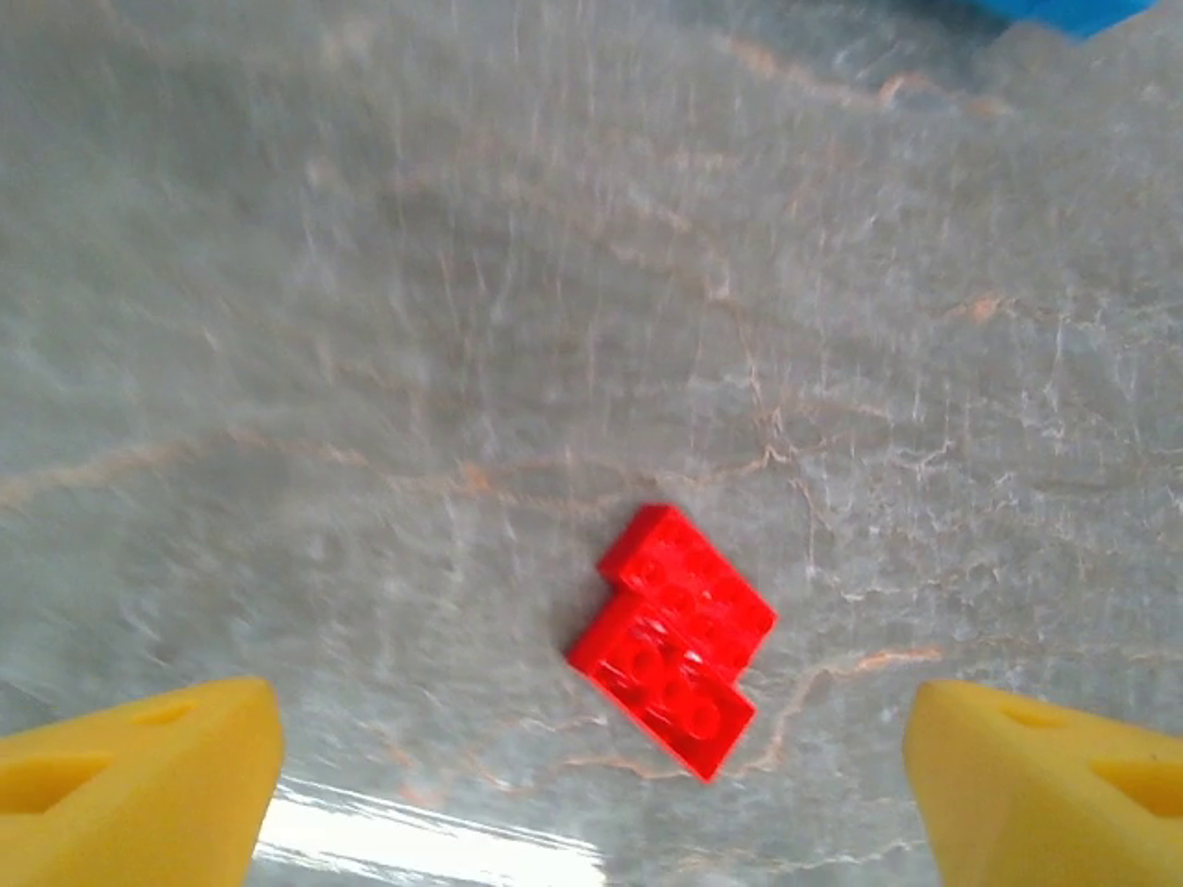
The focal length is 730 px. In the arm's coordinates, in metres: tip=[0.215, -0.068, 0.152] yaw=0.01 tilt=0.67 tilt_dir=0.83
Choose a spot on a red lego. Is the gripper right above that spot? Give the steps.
Red lego: pixel (662, 558)
Spot straight below the gripper: (370, 568)
Error right in the picture ≈ 0.095 m
Error up in the picture ≈ -0.002 m
Picture right, in the arm's axes = (cos(yaw), sin(yaw)) = (cos(0.01), sin(0.01)) = (1.000, 0.010)
Picture up, in the arm's axes = (-sin(yaw), cos(yaw)) = (-0.010, 1.000)
Move = error right × picture right + error up × picture up = 0.095 × (1.000, 0.010) + (-0.002) × (-0.010, 1.000) = (0.095, -0.001) m
Goal = tip + move = (0.215, -0.068) + (0.095, -0.001) = (0.310, -0.069) m
Distance to move = √(0.095² + (-0.001)²) = 0.095 m
Lined up (within 0.02 m)? 0.095 ≥ 0.02, so no
